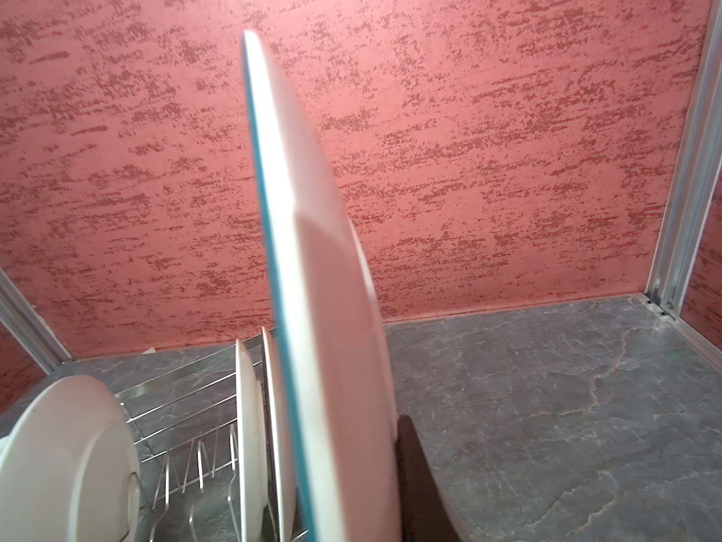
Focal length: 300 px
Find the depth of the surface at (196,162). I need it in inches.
18.6
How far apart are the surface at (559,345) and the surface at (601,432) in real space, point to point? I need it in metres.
0.123
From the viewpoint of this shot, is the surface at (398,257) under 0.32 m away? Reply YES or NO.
NO
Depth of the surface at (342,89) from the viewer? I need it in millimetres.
402
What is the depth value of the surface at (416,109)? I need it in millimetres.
403
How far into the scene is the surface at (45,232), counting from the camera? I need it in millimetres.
573
